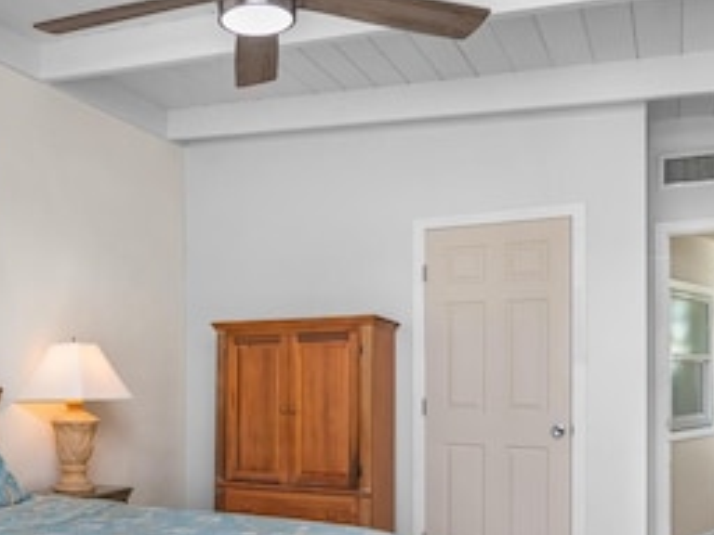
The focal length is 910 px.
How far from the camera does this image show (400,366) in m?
5.31

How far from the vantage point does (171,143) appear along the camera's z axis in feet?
18.6

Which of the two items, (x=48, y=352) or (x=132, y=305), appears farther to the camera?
(x=132, y=305)

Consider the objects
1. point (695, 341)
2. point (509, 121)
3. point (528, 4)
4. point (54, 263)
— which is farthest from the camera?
point (695, 341)

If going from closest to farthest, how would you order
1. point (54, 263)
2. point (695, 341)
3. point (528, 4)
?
point (528, 4), point (54, 263), point (695, 341)

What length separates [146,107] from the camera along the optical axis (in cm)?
534

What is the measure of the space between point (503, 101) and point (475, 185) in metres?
0.48

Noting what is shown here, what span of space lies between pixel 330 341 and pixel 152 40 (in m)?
1.75

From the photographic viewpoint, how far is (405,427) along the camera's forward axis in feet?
17.2

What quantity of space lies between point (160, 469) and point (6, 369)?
149cm

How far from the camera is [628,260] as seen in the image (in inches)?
198

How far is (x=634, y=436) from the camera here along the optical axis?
16.2 ft

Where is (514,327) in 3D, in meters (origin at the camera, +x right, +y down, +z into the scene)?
(0.82, 0.34, 5.17)

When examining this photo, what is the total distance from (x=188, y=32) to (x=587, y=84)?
80.8 inches

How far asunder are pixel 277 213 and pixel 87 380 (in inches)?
75.7

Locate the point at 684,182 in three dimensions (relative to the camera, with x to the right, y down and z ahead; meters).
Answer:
(1.91, -0.48, 6.00)

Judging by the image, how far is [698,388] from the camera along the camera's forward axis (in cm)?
704

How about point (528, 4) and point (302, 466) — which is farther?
point (302, 466)

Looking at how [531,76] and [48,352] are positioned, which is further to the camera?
[531,76]

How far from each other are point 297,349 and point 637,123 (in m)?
2.08

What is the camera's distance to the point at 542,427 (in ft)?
16.6

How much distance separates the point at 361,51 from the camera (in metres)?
4.69

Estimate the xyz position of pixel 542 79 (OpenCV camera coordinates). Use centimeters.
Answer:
(91, -94, 505)
